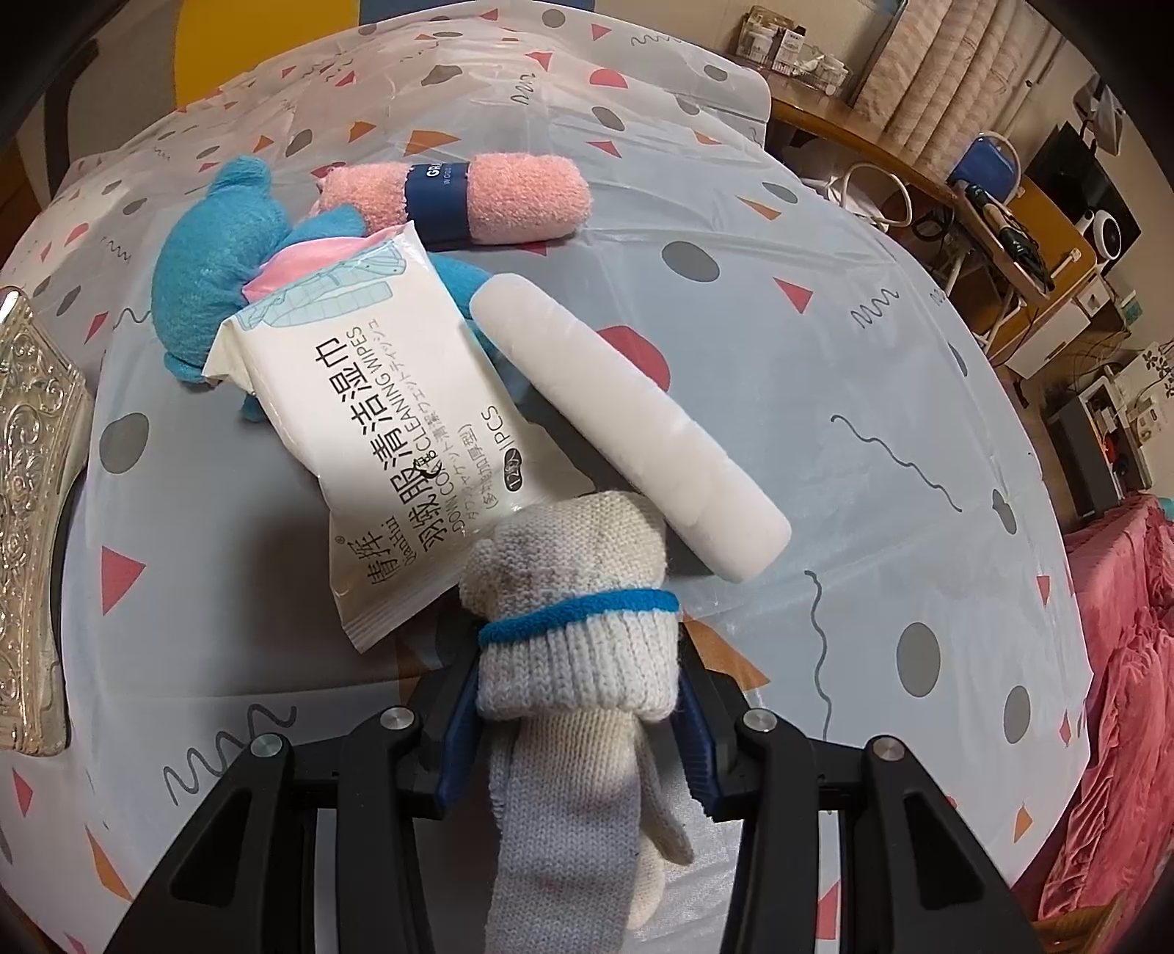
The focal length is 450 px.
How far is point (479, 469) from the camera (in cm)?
12.2
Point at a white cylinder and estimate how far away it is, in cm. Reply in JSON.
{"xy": [632, 426], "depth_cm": 10.4}
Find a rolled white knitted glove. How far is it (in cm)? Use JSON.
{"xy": [580, 624], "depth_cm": 9.1}
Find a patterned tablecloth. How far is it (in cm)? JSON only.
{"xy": [881, 441], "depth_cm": 17.7}
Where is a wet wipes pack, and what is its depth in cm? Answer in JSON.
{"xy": [397, 441], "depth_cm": 11.3}
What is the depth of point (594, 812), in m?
0.07
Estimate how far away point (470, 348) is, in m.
0.12
